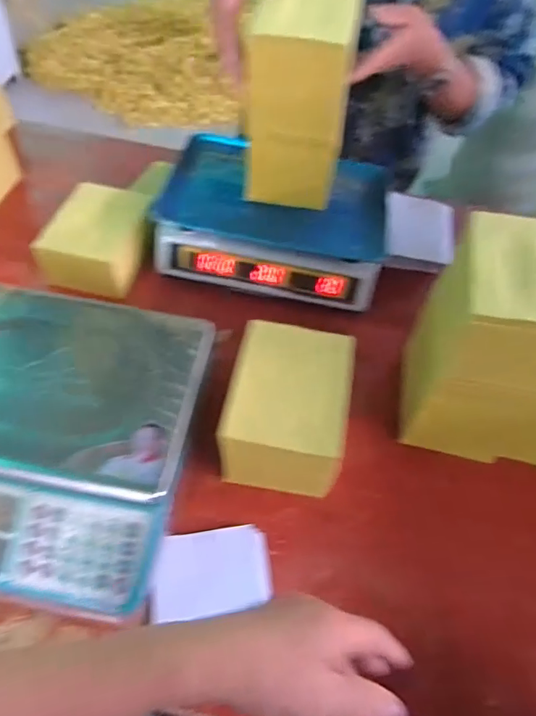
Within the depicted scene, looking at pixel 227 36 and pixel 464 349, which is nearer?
pixel 464 349

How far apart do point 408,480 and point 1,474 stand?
0.443m

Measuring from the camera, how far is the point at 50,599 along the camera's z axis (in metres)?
0.449

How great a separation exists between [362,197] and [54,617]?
657mm

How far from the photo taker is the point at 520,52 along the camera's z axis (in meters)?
0.865

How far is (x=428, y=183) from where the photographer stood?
229.7 centimetres

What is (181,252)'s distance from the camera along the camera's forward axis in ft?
2.366

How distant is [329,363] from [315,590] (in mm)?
231

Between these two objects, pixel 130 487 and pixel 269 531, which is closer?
pixel 130 487

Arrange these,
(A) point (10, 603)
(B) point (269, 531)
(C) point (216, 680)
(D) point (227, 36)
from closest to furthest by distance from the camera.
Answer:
(C) point (216, 680) < (A) point (10, 603) < (B) point (269, 531) < (D) point (227, 36)

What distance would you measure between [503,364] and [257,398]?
25.2 centimetres

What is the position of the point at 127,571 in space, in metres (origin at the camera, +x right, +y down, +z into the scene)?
(-0.131, 0.199, 0.445)

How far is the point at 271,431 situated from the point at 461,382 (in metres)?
0.211

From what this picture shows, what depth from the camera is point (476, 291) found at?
0.484 metres

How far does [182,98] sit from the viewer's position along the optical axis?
8.509 ft

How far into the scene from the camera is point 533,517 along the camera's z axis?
56.9 centimetres

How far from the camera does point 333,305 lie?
739mm

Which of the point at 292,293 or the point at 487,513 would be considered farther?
the point at 292,293

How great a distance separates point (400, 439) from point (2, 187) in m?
0.744

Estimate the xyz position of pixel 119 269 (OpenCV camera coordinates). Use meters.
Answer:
(-0.209, -0.120, 0.701)

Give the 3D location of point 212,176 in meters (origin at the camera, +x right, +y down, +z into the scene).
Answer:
(-0.083, -0.262, 0.751)

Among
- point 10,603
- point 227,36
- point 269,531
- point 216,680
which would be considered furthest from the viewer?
point 227,36

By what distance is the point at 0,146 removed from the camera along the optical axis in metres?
0.811
